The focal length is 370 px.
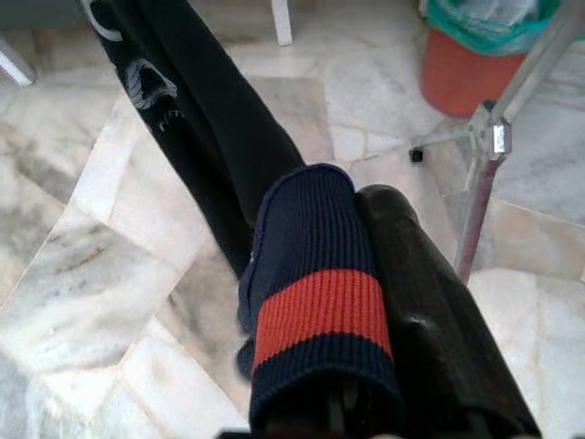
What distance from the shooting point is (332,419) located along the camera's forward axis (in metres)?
0.07

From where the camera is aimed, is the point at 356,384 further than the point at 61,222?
No

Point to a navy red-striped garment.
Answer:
(315, 303)

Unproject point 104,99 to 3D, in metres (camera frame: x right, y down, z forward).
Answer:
(-0.509, -0.313, 0.994)

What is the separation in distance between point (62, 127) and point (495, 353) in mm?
1135

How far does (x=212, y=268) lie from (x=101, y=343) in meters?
0.27

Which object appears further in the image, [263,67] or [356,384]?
[263,67]

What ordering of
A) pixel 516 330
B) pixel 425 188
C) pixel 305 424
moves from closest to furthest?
pixel 305 424, pixel 516 330, pixel 425 188

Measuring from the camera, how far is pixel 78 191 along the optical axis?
0.90 metres

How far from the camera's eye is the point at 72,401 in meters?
0.71

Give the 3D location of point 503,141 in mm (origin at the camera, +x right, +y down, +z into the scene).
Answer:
(261, -92, 459)

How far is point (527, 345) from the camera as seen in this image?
2.199 feet

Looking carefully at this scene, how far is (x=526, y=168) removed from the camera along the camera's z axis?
80.8cm

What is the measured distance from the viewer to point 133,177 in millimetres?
892

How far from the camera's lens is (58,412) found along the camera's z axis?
2.320ft

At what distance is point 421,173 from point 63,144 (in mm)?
893

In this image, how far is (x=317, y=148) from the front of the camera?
2.856 ft

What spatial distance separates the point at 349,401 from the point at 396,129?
86.1cm
